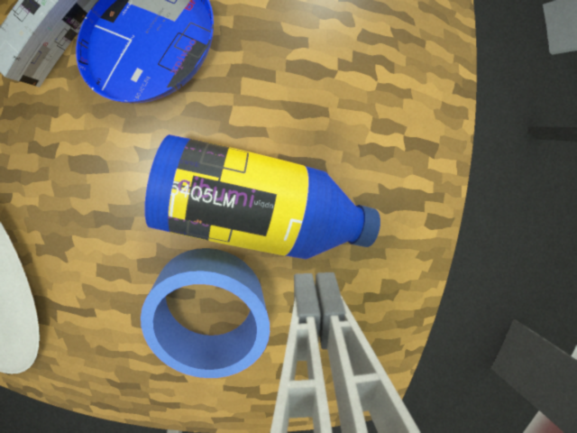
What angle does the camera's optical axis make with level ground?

74 deg

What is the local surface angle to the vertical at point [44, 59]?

0 deg

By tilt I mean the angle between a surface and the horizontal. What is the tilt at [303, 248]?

37 deg

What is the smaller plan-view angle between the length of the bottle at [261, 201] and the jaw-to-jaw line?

16 deg

